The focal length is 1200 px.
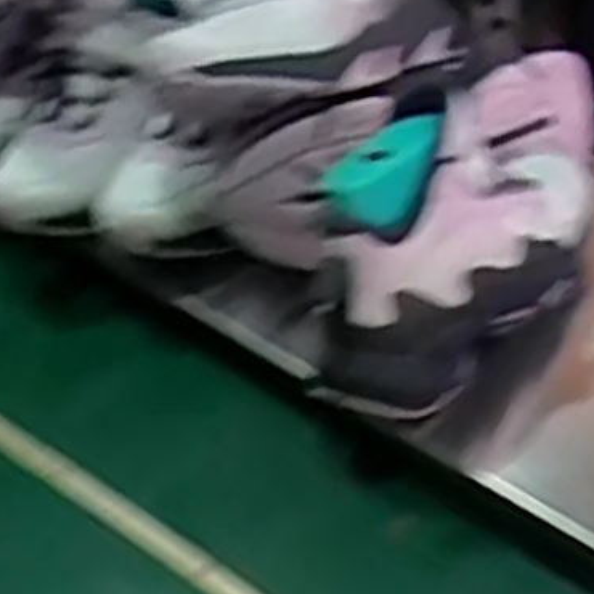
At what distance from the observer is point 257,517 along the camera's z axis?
678 millimetres

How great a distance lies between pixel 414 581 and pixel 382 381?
0.350ft

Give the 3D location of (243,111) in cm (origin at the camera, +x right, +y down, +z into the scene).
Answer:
(-3.2, -11.3, 74.8)

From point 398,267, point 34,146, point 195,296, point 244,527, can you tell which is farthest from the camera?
point 34,146

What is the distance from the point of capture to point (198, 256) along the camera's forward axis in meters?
0.746

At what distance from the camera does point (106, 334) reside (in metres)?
0.822

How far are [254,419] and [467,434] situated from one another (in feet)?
0.426

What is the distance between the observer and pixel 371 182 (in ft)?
1.900

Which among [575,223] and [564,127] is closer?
[575,223]

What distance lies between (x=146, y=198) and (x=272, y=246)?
0.302 feet

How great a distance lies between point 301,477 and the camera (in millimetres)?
666

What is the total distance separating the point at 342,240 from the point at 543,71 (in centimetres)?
25.7

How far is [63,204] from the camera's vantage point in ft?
2.555

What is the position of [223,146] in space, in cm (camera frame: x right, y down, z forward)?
(-4.7, -9.7, 79.4)

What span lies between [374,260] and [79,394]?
0.989 feet

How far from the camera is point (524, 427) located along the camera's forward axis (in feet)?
2.158

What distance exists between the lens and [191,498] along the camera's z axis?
27.97 inches

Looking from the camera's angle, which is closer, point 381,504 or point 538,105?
point 381,504

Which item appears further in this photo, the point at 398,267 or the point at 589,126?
the point at 589,126

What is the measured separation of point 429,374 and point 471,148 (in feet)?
0.387

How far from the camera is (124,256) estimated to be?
0.789 m

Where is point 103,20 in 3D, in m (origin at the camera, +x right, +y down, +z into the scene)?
(-0.127, -0.183, 0.825)

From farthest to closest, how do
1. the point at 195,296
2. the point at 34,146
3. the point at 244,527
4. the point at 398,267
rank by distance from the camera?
the point at 34,146 → the point at 195,296 → the point at 244,527 → the point at 398,267
